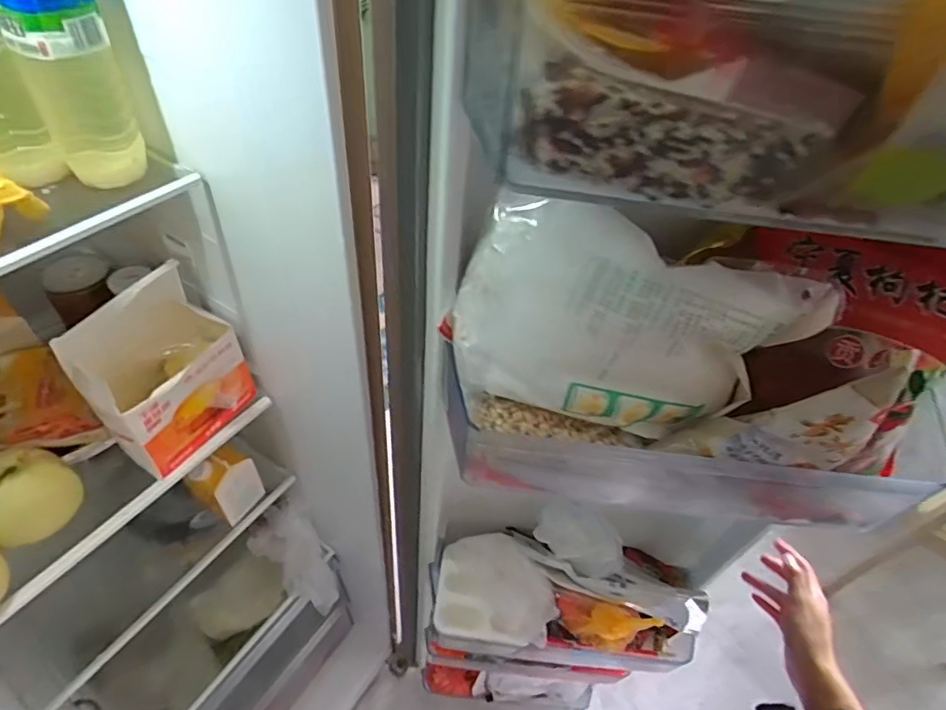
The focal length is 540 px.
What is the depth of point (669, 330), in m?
0.318
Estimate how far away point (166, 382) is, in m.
0.562
